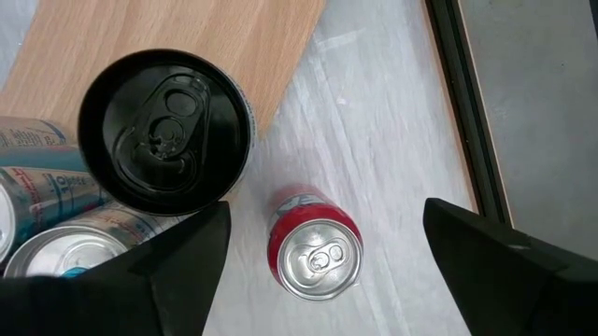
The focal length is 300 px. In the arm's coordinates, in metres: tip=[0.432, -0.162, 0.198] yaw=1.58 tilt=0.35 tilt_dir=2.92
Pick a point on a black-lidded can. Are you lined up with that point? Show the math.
Black-lidded can: at (164, 131)
Spot straight below the gripper: (292, 181)
Gap right in the picture: about -0.057 m
Gap up in the picture: about 0.031 m
Picture right, in the arm's axes = (cos(yaw), sin(yaw)) = (cos(1.58), sin(1.58)) = (-0.009, 1.000)
Picture up, in the arm's axes = (-sin(yaw), cos(yaw)) = (-1.000, -0.009)
Move = gap right * picture right + gap up * picture up = -0.057 * (-0.009, 1.000) + 0.031 * (-1.000, -0.009) = (-0.030, -0.057) m
New position = tip + move = (0.432, -0.162) + (-0.030, -0.057) = (0.402, -0.219) m
Distance to move = sqrt((-0.030)^2 + (-0.057)^2) = 0.064 m
Lined up (within 0.02 m)? 0.064 >= 0.02, so no
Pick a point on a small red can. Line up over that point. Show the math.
Small red can: at (314, 247)
Spot straight below the gripper: (292, 181)
Gap right in the picture: about 0.006 m
Gap up in the picture: about -0.034 m
Picture right, in the arm's axes = (cos(yaw), sin(yaw)) = (cos(1.58), sin(1.58)) = (-0.009, 1.000)
Picture up, in the arm's axes = (-sin(yaw), cos(yaw)) = (-1.000, -0.009)
Move = gap right * picture right + gap up * picture up = 0.006 * (-0.009, 1.000) + (-0.034) * (-1.000, -0.009) = (0.034, 0.006) m
New position = tip + move = (0.432, -0.162) + (0.034, 0.006) = (0.466, -0.156) m
Distance to move = sqrt(0.034^2 + 0.006^2) = 0.035 m
Lined up before moving (within 0.02 m)? 0.035 >= 0.02, so no
